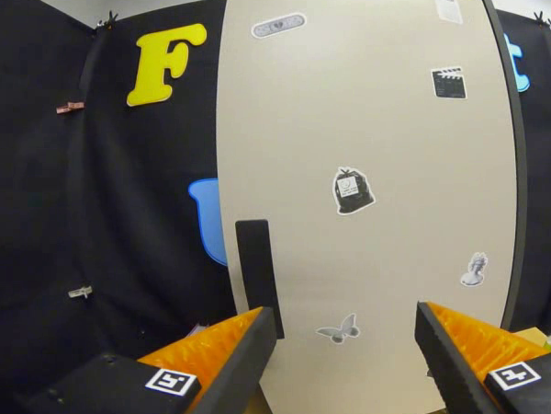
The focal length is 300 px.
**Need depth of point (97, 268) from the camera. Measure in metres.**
0.895 m

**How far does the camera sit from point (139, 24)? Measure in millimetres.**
880 mm

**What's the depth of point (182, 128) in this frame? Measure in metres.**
0.886 m

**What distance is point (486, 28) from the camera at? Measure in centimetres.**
26.4 cm

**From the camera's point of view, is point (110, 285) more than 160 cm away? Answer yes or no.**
no

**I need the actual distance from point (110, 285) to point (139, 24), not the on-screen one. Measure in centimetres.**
108.6 cm

